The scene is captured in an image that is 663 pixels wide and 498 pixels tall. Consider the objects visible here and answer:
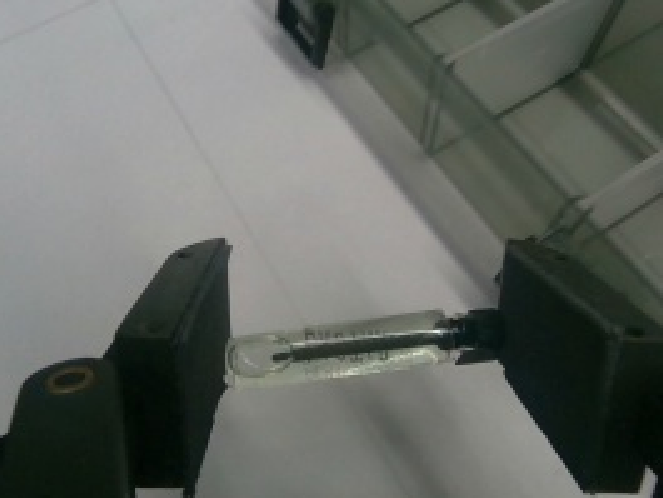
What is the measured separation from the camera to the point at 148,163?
177mm

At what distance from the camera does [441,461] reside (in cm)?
13.8

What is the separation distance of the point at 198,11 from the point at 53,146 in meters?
0.074

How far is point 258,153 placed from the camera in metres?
0.177

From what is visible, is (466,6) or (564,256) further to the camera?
(466,6)

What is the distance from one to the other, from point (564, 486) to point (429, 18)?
0.154 m

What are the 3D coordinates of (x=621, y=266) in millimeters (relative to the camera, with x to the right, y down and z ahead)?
(58, 4, 110)

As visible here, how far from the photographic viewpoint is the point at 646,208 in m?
0.161

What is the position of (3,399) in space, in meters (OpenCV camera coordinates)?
(-0.091, 0.042, 0.147)

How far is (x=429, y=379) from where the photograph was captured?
14.6 cm

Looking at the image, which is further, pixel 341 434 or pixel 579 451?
pixel 341 434

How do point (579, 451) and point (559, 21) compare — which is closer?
point (579, 451)

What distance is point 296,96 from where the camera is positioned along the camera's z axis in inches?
7.32

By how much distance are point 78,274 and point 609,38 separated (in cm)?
17.5

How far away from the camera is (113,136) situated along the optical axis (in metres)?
0.182

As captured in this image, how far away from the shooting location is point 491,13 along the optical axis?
0.638 ft

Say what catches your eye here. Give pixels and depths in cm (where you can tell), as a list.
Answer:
- small clear glass vial [349,344]
- compartment box [661,106]: 16.5 cm

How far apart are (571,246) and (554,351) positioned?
0.167ft
